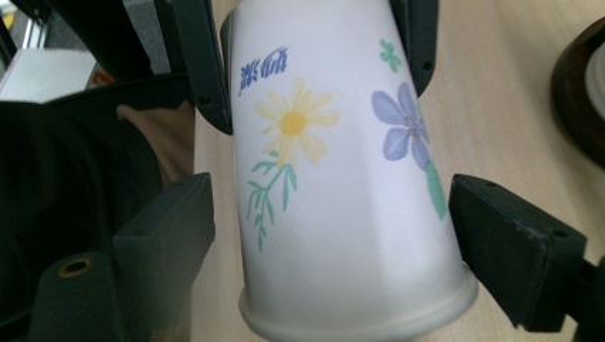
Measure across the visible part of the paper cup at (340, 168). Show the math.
True size ≈ 4.8 cm
Opposite edges: (237, 173), (433, 164)
Apparent size = √((433 − 237)² + (173 − 164)²) = 196 px
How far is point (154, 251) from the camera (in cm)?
6.1
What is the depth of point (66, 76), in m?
0.84
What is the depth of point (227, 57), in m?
0.09
